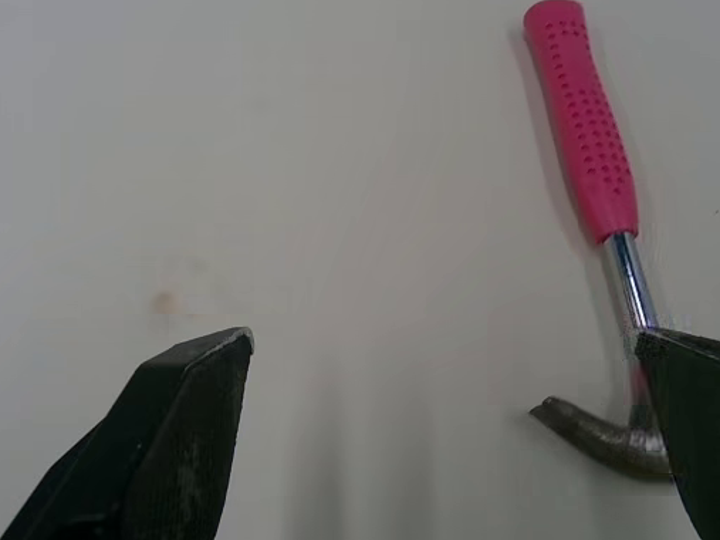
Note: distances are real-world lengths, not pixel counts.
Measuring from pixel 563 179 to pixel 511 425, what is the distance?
89mm

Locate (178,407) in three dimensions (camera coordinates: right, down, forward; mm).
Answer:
(-22, 17, 69)

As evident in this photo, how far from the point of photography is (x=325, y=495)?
151mm

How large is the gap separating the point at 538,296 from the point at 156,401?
5.27 inches

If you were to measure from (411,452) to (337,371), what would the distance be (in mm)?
32

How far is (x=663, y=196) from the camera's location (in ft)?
0.619

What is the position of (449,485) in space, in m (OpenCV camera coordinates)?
(0.025, 0.060, 0.151)

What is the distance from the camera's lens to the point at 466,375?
0.164m

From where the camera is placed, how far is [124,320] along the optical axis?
175 millimetres

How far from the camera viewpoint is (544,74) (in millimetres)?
208

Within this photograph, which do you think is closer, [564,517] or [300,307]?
[564,517]

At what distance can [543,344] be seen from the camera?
16.7 cm

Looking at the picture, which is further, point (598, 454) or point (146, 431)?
point (598, 454)

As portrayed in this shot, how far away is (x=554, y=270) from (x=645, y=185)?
49 millimetres

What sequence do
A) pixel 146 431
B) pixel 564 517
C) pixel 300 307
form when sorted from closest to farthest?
pixel 146 431
pixel 564 517
pixel 300 307

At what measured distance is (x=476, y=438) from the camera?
156mm

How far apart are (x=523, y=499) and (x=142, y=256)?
0.450 ft

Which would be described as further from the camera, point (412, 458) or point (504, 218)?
point (504, 218)

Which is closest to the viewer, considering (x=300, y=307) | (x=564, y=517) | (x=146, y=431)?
(x=146, y=431)

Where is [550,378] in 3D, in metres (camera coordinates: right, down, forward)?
(0.057, 0.032, 0.162)

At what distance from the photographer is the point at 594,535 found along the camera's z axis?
14.1 cm

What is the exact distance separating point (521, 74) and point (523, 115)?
20 millimetres

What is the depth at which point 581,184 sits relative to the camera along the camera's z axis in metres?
0.185
